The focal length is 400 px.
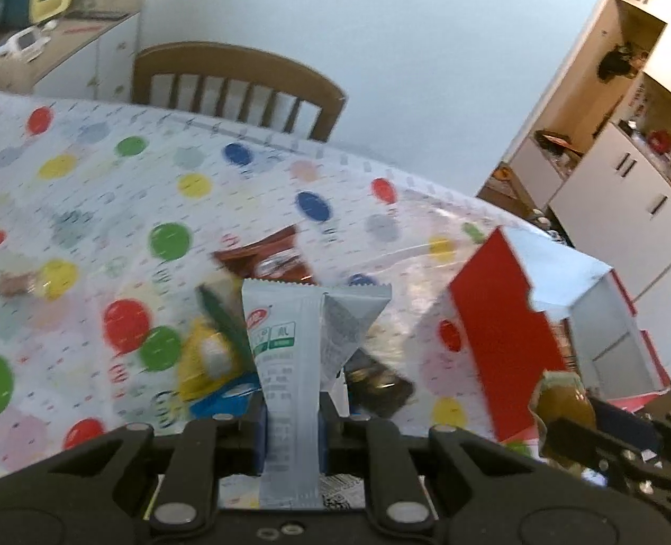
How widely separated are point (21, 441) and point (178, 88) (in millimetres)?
733

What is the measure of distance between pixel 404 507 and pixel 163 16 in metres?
1.186

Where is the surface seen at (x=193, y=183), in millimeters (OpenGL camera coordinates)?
(-155, 102, -413)

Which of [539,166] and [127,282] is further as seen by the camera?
[539,166]

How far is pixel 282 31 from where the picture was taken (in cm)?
93.9

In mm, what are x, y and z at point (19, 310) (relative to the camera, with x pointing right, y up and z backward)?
(-249, -24, -239)

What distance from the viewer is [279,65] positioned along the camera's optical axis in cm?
70.6

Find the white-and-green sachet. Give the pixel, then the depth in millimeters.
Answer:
[286, 371], 130 millimeters

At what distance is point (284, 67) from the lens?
0.709 meters

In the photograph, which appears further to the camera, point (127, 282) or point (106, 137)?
point (106, 137)

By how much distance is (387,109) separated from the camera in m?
1.154

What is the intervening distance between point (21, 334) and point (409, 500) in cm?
30.3

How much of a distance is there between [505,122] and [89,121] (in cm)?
122.8

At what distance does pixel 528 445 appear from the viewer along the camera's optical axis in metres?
0.342

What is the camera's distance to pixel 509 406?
332 mm

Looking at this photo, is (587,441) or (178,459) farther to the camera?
(587,441)

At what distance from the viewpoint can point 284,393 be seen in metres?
0.126

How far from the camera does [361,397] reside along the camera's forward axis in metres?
0.296
